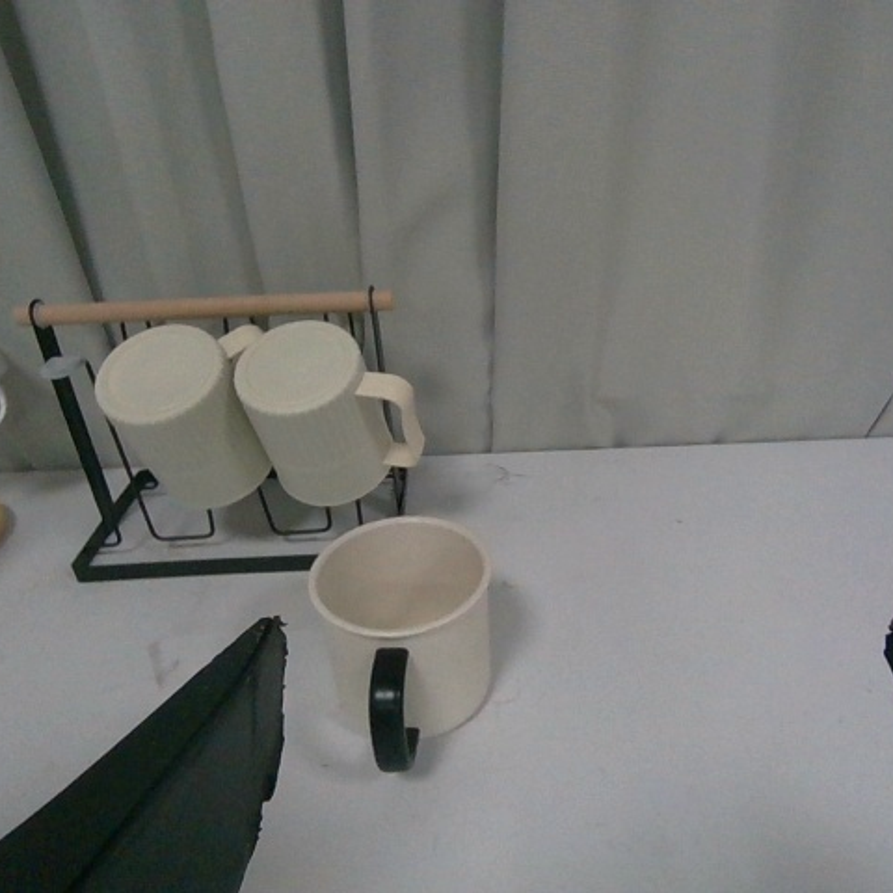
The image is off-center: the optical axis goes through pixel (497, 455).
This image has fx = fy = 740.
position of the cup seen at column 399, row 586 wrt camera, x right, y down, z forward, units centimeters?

[-5.9, 7.9, 44.6]

